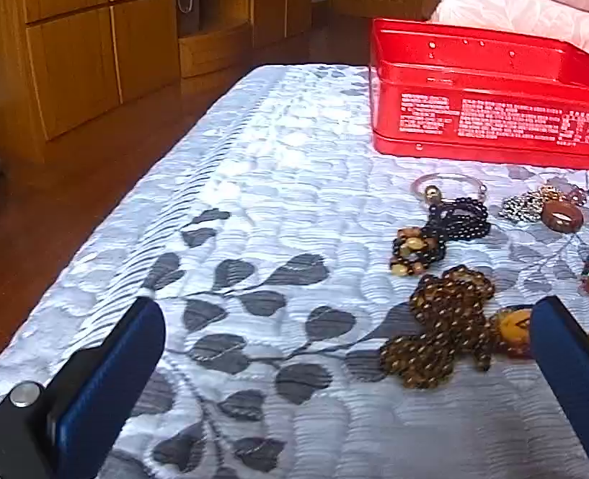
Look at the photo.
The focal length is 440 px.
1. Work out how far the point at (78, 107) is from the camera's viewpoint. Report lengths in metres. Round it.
1.46 metres
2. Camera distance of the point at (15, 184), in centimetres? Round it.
129 centimetres
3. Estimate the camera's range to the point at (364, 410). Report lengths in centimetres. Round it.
15 centimetres
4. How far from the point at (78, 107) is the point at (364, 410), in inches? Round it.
64 inches
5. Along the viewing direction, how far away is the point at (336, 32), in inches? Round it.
121 inches
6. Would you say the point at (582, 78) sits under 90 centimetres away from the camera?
yes
